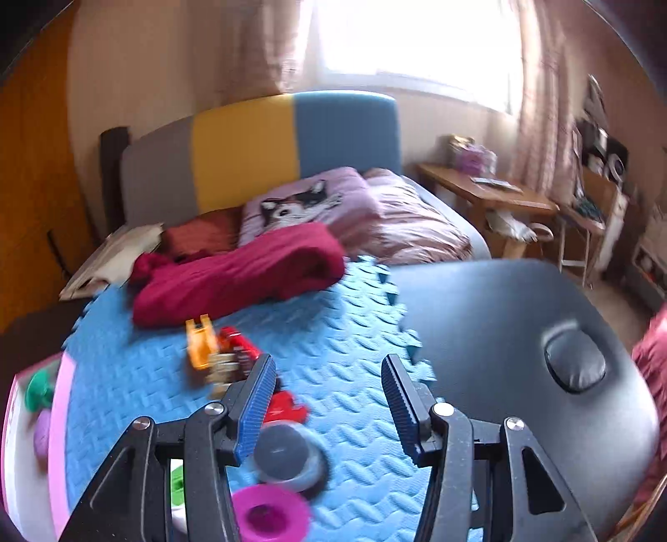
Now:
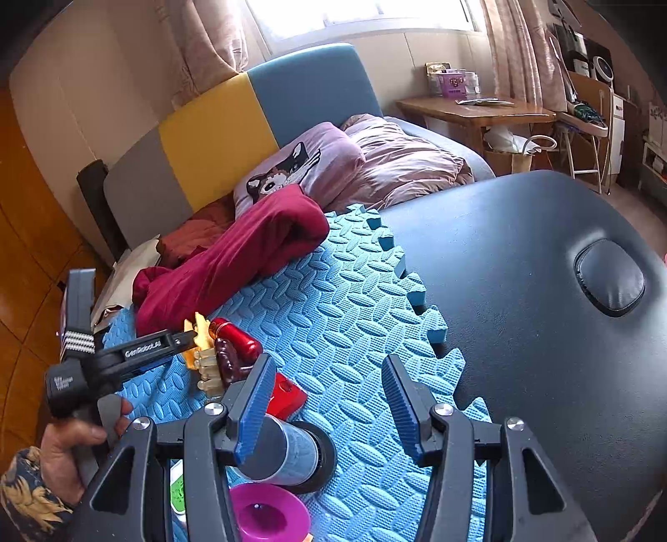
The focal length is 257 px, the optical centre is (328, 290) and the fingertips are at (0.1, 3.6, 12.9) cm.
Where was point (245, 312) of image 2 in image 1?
[253, 327]
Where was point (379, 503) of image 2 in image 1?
[366, 516]
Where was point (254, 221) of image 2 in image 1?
[281, 245]
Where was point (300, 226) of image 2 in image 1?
[324, 264]
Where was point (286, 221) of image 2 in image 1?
[315, 256]
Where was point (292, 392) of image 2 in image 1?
[294, 410]
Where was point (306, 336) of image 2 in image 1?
[312, 363]
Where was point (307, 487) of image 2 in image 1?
[303, 496]
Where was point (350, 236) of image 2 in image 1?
[360, 284]
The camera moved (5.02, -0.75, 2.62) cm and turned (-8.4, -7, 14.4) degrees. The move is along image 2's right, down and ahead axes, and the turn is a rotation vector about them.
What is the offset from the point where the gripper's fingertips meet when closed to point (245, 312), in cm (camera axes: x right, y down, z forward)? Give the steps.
In image 1: (253, 327)
Lens distortion: small
With the camera's turn undone = (253, 327) rotated by (8.4, 7, -14.4) degrees = (293, 302)
Disparity in x = 293 − 245 = 48 px
Pixels from centre = 293 − 328 = -35 px
Depth = (focal length × move right − pixels from centre × move ahead) ÷ disparity = (257 × 5.02 − (-35) × 2.62) ÷ 48 = (1290.14 − (-91.7)) ÷ 48 = 1381.84 ÷ 48 = 28.8 cm
Right of the camera ≈ -9.7 cm
Down from the camera ≈ 2.5 cm
Offset = (right, down, depth) − fingertips = (-9.7, 2.5, 28.8) − (0.1, 3.6, 12.9) = (-9.8, -1.1, 15.9) cm
Would closing now pinch that exact spot? no
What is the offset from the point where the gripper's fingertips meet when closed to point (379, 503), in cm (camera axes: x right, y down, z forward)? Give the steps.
In image 1: (366, 516)
Lens distortion: too large to triangulate
Depth ≈ 12.4 cm
Right of the camera ≈ 3.5 cm
Down from the camera ≈ 14.2 cm
Offset = (right, down, depth) − fingertips = (3.5, 14.2, 12.4) − (0.1, 3.6, 12.9) = (3.4, 10.6, -0.5) cm
Would closing now pinch that exact spot? no
